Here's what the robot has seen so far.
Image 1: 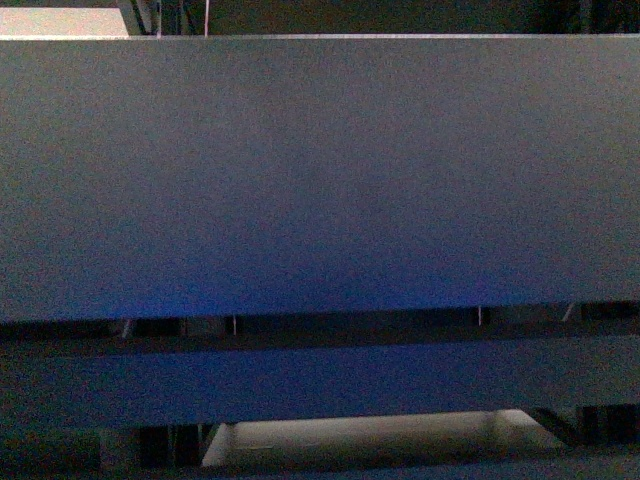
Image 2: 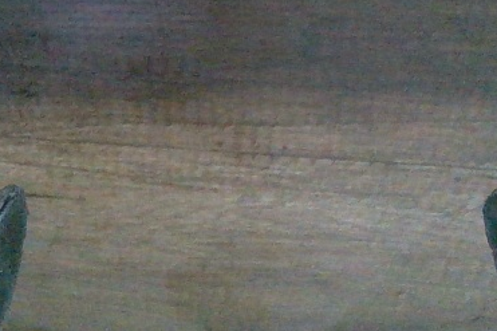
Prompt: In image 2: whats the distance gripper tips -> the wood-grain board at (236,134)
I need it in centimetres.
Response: 11.5cm

